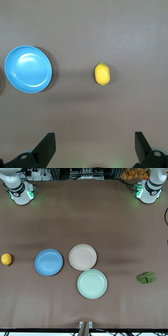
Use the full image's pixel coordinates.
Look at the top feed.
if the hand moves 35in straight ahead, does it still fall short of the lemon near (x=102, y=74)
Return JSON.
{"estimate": false}
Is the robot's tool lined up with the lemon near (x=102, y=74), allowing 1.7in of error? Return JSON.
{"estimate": false}
